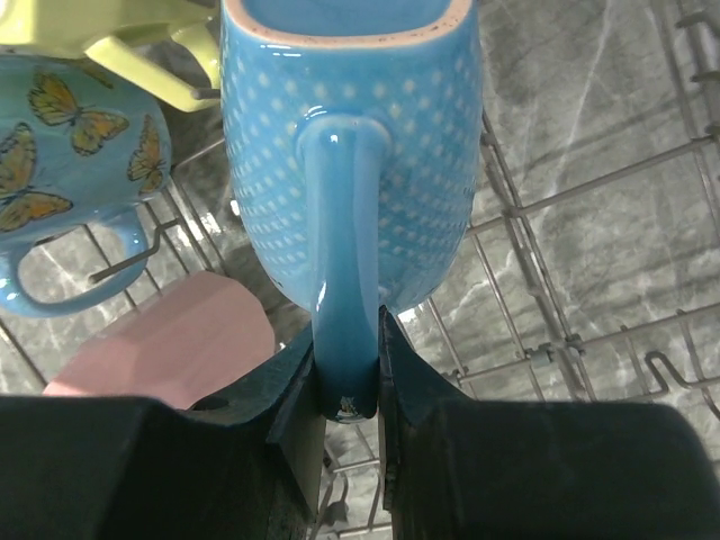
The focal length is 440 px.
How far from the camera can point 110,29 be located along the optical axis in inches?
6.61

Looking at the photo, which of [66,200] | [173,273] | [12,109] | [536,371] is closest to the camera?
[12,109]

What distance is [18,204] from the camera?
0.188 m

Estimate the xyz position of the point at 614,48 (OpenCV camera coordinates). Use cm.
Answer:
(13.6, -12.1, 24.1)

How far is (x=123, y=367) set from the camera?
0.205 m

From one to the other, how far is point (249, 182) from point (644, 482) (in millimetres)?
97

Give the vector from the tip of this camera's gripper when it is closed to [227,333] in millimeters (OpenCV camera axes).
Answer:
(-75, 19, 103)

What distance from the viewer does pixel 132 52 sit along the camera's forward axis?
179mm

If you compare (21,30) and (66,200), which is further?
(66,200)

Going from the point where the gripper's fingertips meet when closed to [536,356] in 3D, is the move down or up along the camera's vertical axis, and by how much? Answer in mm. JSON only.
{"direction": "down", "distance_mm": 39}

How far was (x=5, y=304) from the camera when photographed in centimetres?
21.1

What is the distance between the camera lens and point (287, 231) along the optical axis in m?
0.109

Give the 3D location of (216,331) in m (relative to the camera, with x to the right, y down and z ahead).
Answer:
(-0.086, 0.036, 0.248)

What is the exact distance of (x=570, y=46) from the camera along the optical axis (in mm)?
244

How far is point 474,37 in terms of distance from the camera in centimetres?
9.2

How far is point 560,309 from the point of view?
293mm

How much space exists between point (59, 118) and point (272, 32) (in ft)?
0.557

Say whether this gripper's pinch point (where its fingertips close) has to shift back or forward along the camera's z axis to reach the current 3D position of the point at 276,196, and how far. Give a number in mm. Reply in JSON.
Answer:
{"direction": "back", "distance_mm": 46}

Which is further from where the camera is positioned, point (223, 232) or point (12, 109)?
point (223, 232)

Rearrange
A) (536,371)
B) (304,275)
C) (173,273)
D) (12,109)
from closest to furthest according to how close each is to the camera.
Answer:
(304,275) < (12,109) < (536,371) < (173,273)

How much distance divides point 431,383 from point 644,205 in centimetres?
24.2

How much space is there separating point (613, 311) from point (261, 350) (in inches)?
9.05

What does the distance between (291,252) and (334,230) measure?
27mm

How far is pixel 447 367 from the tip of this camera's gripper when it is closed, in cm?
19.3

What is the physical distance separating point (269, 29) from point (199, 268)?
0.277 metres

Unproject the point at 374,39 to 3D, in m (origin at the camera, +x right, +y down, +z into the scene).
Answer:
(0.001, -0.043, 0.083)

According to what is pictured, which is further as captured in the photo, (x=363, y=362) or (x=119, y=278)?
(x=119, y=278)
